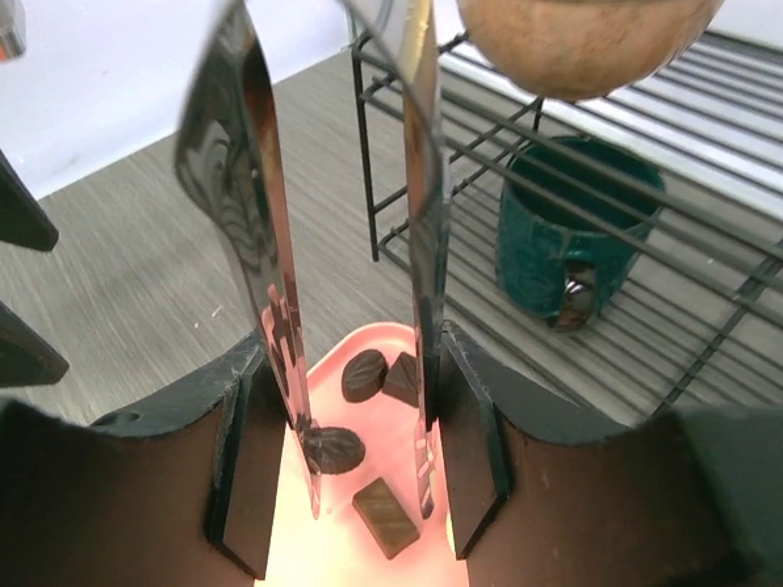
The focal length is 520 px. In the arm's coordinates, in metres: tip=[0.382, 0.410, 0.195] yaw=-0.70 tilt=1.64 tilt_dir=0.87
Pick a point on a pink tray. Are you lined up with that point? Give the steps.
Pink tray: at (331, 550)
Going straight down, the gripper lands at: (390, 519)
Offset right in the image ≈ -0.031 m
Offset up in the image ≈ -0.011 m
Image right, in the arm's axes = (cos(yaw), sin(yaw)) = (cos(-0.70), sin(-0.70)) = (0.765, -0.644)
Image up, in the arm's axes = (-sin(yaw), cos(yaw)) = (0.644, 0.765)
Move = offset right * image right + offset up * image up = -0.031 * (0.765, -0.644) + (-0.011) * (0.644, 0.765) = (-0.031, 0.012) m
Target = tip + move = (0.382, 0.410) + (-0.031, 0.012) = (0.351, 0.422) m
Distance to move = sqrt((-0.031)^2 + 0.012^2) = 0.033 m
Lined up (within 0.02 m)? 0.033 >= 0.02, so no
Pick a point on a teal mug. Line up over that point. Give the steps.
Teal mug: at (561, 268)
Going straight down, the gripper lands at: (390, 519)
Offset right in the image ≈ 0.100 m
Offset up in the image ≈ 0.111 m
Image right, in the arm's axes = (cos(yaw), sin(yaw)) = (cos(-0.70), sin(-0.70)) = (0.765, -0.644)
Image up, in the arm's axes = (-sin(yaw), cos(yaw)) = (0.644, 0.765)
Move = offset right * image right + offset up * image up = 0.100 * (0.765, -0.644) + 0.111 * (0.644, 0.765) = (0.148, 0.021) m
Target = tip + move = (0.382, 0.410) + (0.148, 0.021) = (0.530, 0.431) m
Distance to move = sqrt(0.148^2 + 0.021^2) = 0.149 m
Lined up already (within 0.02 m)? 0.149 >= 0.02, so no
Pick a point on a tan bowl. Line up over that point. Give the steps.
Tan bowl: at (576, 28)
Going straight down, the gripper lands at: (390, 519)
Offset right in the image ≈ 0.088 m
Offset up in the image ≈ 0.128 m
Image right, in the arm's axes = (cos(yaw), sin(yaw)) = (cos(-0.70), sin(-0.70)) = (0.765, -0.644)
Image up, in the arm's axes = (-sin(yaw), cos(yaw)) = (0.644, 0.765)
Move = offset right * image right + offset up * image up = 0.088 * (0.765, -0.644) + 0.128 * (0.644, 0.765) = (0.150, 0.041) m
Target = tip + move = (0.382, 0.410) + (0.150, 0.041) = (0.532, 0.451) m
Distance to move = sqrt(0.150^2 + 0.041^2) = 0.156 m
Lined up already (within 0.02 m)? 0.156 >= 0.02, so no
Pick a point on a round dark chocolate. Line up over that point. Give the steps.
Round dark chocolate: at (336, 448)
Going straight down, the gripper lands at: (390, 519)
Offset right in the image ≈ -0.029 m
Offset up in the image ≈ 0.037 m
Image right, in the arm's axes = (cos(yaw), sin(yaw)) = (cos(-0.70), sin(-0.70)) = (0.765, -0.644)
Image up, in the arm's axes = (-sin(yaw), cos(yaw)) = (0.644, 0.765)
Move = offset right * image right + offset up * image up = -0.029 * (0.765, -0.644) + 0.037 * (0.644, 0.765) = (0.002, 0.047) m
Target = tip + move = (0.382, 0.410) + (0.002, 0.047) = (0.384, 0.457) m
Distance to move = sqrt(0.002^2 + 0.047^2) = 0.047 m
Lined up already (within 0.02 m)? 0.047 >= 0.02, so no
